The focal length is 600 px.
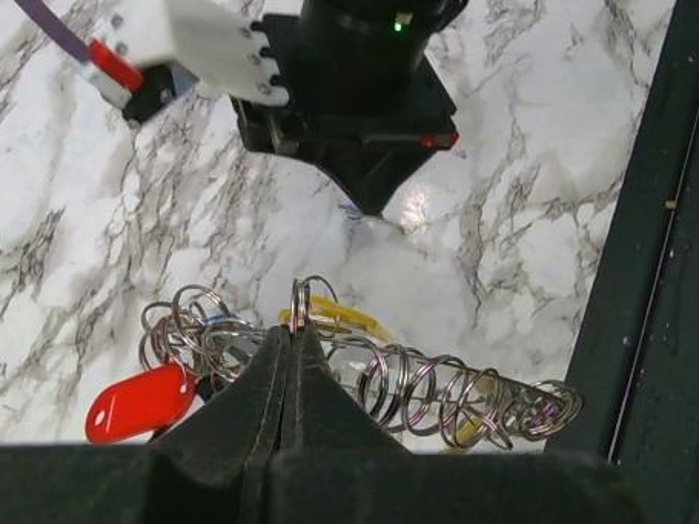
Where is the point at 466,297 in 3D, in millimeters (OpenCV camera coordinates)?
(75, 23, 396)

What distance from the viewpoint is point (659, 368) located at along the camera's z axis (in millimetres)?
371

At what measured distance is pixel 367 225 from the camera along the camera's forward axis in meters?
0.421

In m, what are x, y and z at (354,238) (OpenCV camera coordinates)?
(0.003, -0.016, 0.418)

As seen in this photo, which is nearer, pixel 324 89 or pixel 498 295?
pixel 324 89

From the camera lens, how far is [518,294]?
39.3cm

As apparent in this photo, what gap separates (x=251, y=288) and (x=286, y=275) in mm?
26

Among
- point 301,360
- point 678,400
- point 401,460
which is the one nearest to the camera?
point 401,460

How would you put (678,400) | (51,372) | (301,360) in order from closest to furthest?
1. (301,360)
2. (678,400)
3. (51,372)

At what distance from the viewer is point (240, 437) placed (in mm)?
80

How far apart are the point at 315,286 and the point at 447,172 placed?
0.407 feet

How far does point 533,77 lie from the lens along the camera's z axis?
453 mm

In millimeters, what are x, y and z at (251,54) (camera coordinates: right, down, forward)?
(-42, -88, 255)

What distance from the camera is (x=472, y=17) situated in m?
0.479

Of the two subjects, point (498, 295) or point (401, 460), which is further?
point (498, 295)

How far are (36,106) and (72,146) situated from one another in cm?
5.9

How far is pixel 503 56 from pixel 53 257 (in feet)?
1.217

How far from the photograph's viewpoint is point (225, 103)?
0.471 metres

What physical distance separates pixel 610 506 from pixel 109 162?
482 millimetres

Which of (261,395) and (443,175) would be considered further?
(443,175)

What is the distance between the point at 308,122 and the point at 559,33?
0.304 m

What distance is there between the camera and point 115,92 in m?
0.230

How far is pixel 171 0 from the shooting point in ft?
0.783
